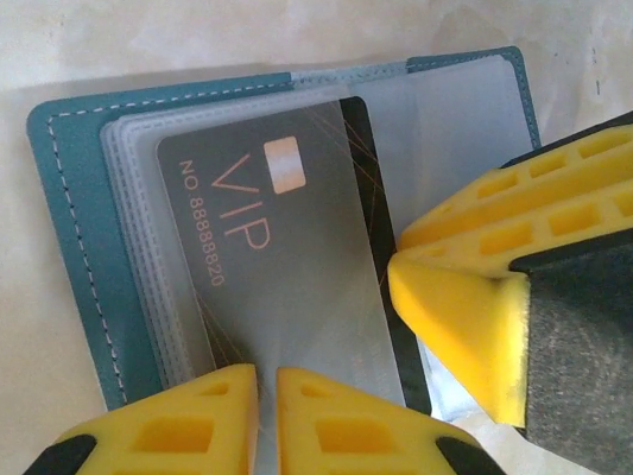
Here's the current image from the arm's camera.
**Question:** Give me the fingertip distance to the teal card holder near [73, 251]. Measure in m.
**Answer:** 0.046 meters

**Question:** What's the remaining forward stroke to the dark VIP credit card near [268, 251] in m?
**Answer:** 0.016 meters

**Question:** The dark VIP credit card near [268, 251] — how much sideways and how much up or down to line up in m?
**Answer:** Right: 0.001 meters, up: 0.023 meters

